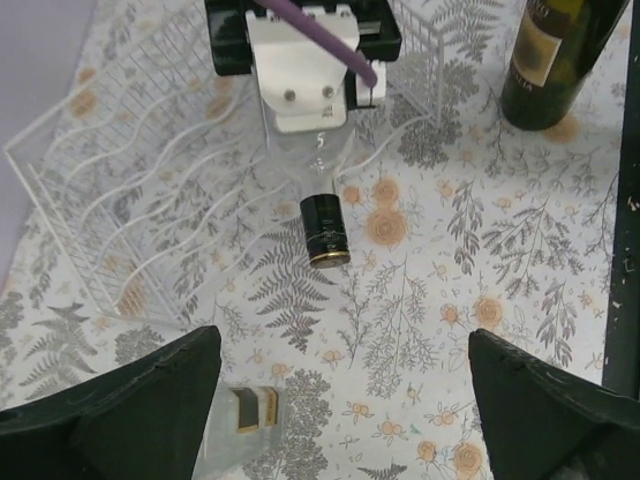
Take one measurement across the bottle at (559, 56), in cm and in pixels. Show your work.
Real size ≈ 7.6 cm
Edges: (518, 33), (589, 73)
Size in the image = √((589 − 518)² + (73 − 33)²) = 81 px
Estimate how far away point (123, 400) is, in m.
0.086
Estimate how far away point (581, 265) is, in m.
0.459
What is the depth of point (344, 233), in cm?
30.7
